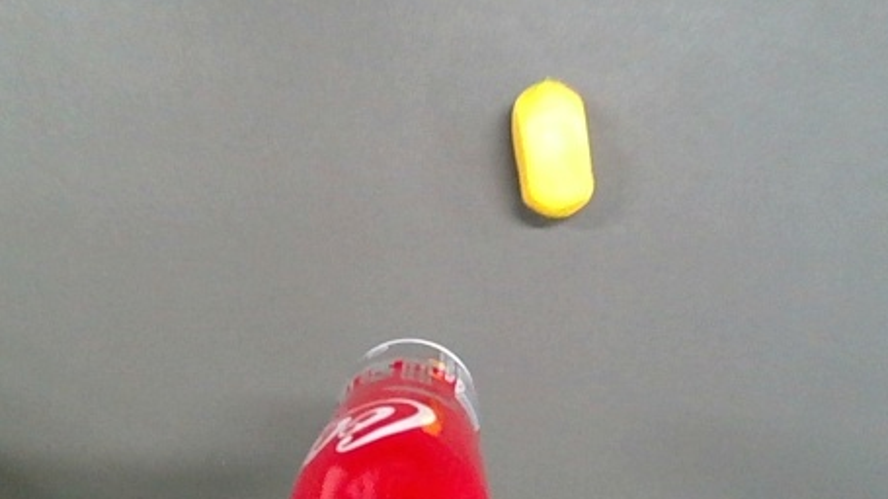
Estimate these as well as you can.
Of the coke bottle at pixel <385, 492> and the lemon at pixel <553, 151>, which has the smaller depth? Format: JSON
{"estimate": "coke bottle"}
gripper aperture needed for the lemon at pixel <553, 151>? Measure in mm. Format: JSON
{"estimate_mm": 48}
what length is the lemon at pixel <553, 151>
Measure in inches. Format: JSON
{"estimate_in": 3.3}
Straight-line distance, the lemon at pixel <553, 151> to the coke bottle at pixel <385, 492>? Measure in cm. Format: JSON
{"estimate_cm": 33.6}
